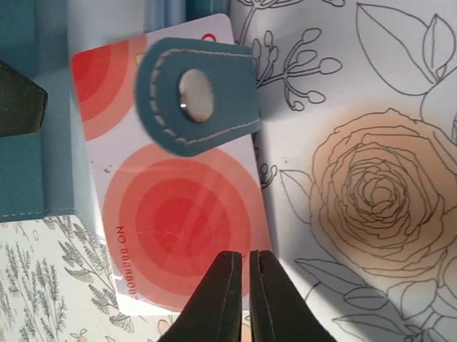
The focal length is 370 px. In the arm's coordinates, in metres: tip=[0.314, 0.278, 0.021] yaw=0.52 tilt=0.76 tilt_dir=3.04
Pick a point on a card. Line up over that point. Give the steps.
Card: at (182, 213)
Where the gripper would land: (277, 257)
Gap right in the image ≈ -0.025 m
Gap up in the image ≈ 0.012 m
Image right, in the arm's axes = (cos(yaw), sin(yaw)) = (cos(0.52), sin(0.52)) = (0.868, 0.497)
Image up, in the arm's axes = (-sin(yaw), cos(yaw)) = (-0.497, 0.868)
Move = gap right × image right + gap up × image up = -0.025 × (0.868, 0.497) + 0.012 × (-0.497, 0.868) = (-0.028, -0.002) m
Goal = tip + move = (0.314, 0.278) + (-0.028, -0.002) = (0.286, 0.276) m
Distance to move = √((-0.028)² + (-0.002)²) = 0.028 m
Lined up before the move (within 0.02 m)? 0.028 ≥ 0.02, so no
